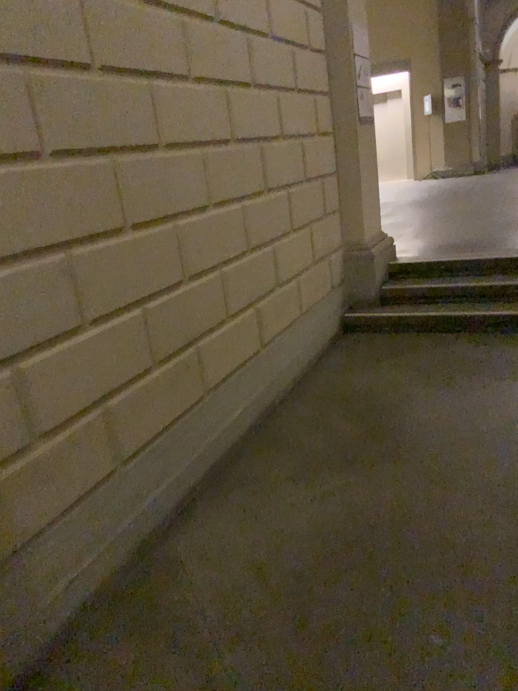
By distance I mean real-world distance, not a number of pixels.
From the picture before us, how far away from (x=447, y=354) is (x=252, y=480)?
1790 mm

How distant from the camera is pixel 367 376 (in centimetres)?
364

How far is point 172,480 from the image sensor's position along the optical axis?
242cm

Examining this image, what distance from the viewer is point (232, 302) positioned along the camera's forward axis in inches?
119

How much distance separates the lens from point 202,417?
8.88ft

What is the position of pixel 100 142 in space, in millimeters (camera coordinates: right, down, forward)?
(-560, -718, 2052)

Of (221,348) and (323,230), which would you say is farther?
(323,230)

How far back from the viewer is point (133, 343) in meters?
2.25

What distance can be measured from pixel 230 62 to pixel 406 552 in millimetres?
2422

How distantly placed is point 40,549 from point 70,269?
0.89 m

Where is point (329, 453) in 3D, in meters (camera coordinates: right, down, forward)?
(0.33, 0.51, 2.79)

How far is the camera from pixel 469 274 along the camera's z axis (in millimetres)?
4636

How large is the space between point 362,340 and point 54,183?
112 inches

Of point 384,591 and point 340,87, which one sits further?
point 340,87

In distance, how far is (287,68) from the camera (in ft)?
12.0

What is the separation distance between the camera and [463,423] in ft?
9.40

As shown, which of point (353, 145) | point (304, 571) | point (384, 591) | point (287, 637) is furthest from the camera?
point (353, 145)

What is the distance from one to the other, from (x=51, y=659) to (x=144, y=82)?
2.07 metres

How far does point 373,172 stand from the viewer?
15.5ft

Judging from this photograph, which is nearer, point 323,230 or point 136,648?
point 136,648

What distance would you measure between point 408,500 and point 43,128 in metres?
1.89

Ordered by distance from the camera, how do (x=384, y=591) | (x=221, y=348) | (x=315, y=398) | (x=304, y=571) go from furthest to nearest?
(x=315, y=398)
(x=221, y=348)
(x=304, y=571)
(x=384, y=591)

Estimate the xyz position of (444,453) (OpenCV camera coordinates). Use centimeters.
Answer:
(83, 48, 263)
